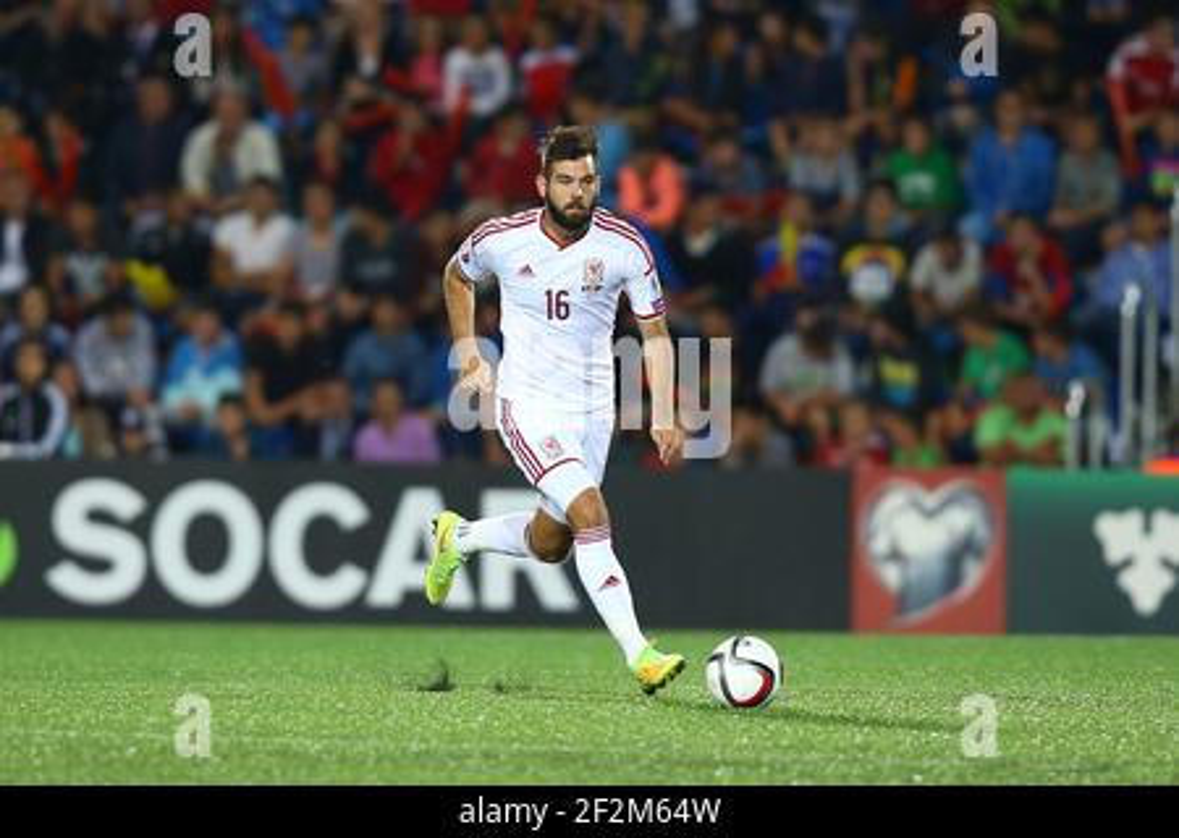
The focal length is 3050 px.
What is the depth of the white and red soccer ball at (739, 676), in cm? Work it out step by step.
Endpoints: (704, 671), (783, 671)
Actual size ≈ 29.4 cm
Size in pixels = 783 - 704 = 79 px
Distance = focal length * actual size / size in pixels = 3050 * 29.4 / 79 = 1135.1 cm
